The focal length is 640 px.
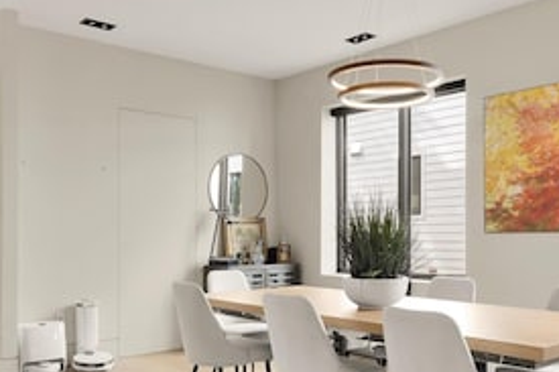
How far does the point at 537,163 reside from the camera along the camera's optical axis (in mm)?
4526

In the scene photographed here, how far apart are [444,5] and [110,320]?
3724 mm

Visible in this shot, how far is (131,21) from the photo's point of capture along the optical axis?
516 centimetres

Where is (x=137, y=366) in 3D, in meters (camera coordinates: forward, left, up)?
(5.18, 1.18, -1.51)

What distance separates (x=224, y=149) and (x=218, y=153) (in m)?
0.09

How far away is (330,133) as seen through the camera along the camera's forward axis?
6459 millimetres

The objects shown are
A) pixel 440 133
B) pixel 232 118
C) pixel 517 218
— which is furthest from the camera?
pixel 232 118

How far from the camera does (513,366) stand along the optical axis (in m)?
3.14

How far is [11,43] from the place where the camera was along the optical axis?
16.2 ft

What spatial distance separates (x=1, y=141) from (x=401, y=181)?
131 inches

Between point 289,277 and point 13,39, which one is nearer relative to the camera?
point 13,39

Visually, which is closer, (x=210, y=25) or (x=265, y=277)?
(x=210, y=25)

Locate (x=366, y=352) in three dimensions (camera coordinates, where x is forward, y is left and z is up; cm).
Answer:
(366, -52, -99)

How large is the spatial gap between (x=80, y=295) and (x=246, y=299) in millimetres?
2310

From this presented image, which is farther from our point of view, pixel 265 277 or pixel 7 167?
pixel 265 277

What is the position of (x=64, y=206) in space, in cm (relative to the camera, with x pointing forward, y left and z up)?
(534, 179, -19)

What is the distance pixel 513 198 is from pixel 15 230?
3.74 m

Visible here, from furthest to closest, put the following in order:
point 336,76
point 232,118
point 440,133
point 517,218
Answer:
point 232,118 → point 440,133 → point 517,218 → point 336,76

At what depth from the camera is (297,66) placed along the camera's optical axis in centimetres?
644

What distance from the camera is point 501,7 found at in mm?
4795

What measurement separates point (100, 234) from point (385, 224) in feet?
10.1

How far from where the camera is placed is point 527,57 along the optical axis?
4.68 meters

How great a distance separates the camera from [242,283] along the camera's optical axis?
4583 millimetres
